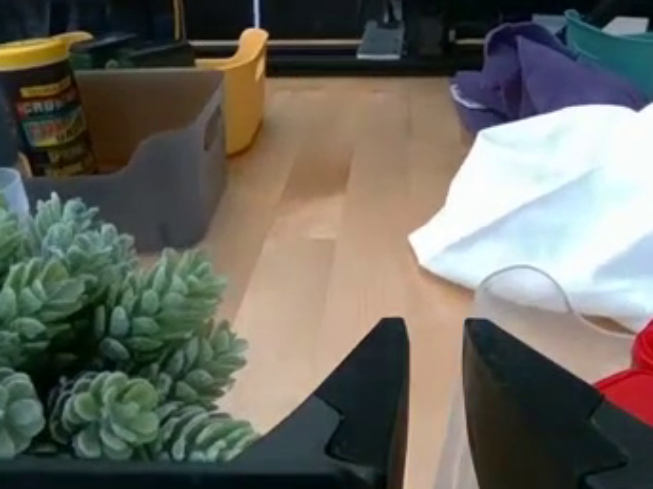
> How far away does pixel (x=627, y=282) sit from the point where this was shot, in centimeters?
About 31cm.
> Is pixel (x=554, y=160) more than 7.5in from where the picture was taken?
yes
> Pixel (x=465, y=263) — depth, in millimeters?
Estimated at 346mm.
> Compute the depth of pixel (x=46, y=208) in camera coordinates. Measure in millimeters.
It's 171mm away.
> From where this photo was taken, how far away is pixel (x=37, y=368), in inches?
6in.
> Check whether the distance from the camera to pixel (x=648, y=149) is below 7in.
no
